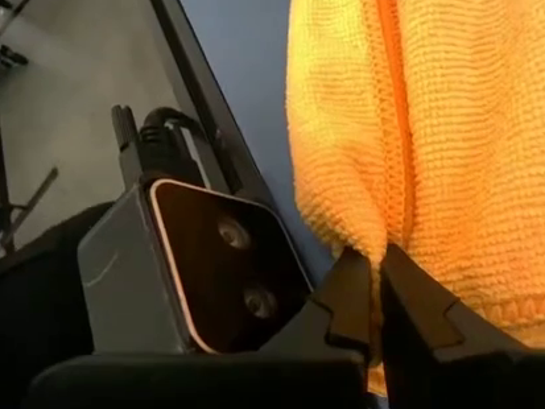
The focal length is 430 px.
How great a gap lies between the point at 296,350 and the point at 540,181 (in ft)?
0.279

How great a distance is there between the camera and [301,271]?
0.129 meters

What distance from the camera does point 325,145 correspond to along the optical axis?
10.6 cm

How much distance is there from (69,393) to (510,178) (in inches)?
4.27

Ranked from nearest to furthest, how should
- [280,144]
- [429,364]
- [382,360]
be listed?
[429,364], [382,360], [280,144]

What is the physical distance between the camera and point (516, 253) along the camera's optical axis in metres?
0.104

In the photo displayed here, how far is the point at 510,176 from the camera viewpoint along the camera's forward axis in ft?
0.353

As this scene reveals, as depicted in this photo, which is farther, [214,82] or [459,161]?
[214,82]

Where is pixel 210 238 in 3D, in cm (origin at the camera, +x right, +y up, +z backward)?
(-1.5, -0.8, -11.0)

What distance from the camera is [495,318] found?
105 mm

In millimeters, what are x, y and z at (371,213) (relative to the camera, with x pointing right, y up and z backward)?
(24, -2, -101)

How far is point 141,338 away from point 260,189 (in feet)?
0.227

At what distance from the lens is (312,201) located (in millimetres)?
103

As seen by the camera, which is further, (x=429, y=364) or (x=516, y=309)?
(x=516, y=309)

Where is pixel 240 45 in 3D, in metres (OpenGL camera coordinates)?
(-0.012, 0.061, -0.166)

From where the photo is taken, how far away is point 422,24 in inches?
4.73

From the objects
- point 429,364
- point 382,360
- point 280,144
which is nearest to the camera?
point 429,364

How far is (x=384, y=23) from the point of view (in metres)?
0.126

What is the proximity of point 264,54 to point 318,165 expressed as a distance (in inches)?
2.89

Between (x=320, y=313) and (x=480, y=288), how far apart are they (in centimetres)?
5.9

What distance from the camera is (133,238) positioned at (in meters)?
0.103

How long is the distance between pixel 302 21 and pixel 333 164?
0.051m

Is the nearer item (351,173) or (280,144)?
(351,173)
